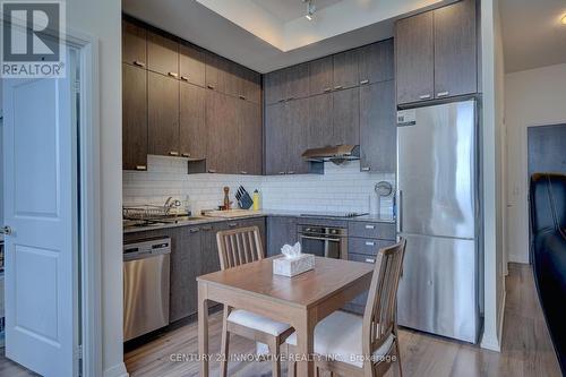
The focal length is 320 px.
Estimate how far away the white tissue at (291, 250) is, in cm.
183.9
